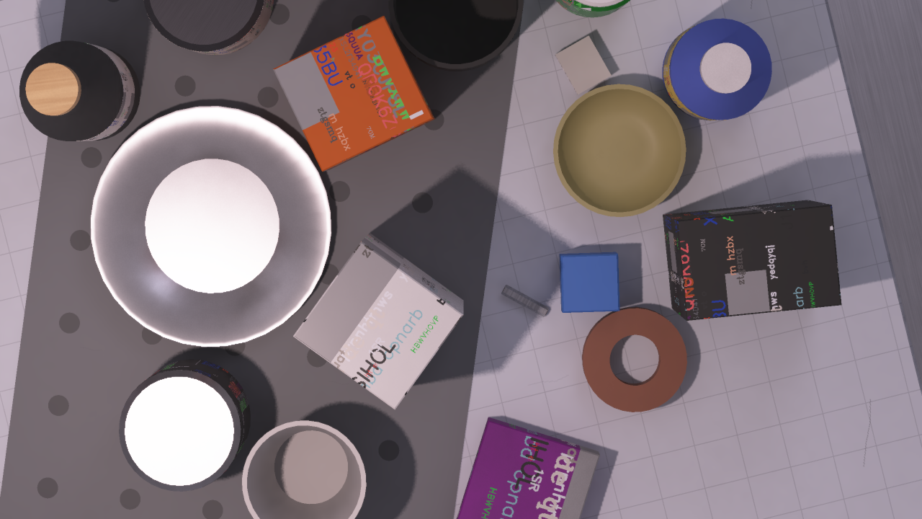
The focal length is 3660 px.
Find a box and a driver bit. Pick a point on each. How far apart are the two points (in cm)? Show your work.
Box: at (381, 321), depth ≈ 214.1 cm
Driver bit: at (525, 300), depth ≈ 232.1 cm
Gap in the image plane ≈ 8.8 cm
Depth gap = 232.1 - 214.1 = 18.0 cm
Total distance = √(gap in the image plane² + depth gap²) = √(8.8² + 18.0²) = 20.0 cm
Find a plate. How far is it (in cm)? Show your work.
Location: (210, 225)
Opposite edges: (97, 188), (324, 264)
Span in the image = √((324 - 97)² + (264 - 188)²) = 239 px
True span ≈ 15.1 cm
Distance = focal length × true span / span in the image = 3660 × 15.1 / 239 = 231.2 cm
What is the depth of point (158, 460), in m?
2.22
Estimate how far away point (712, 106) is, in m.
2.21
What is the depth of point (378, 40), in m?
2.20
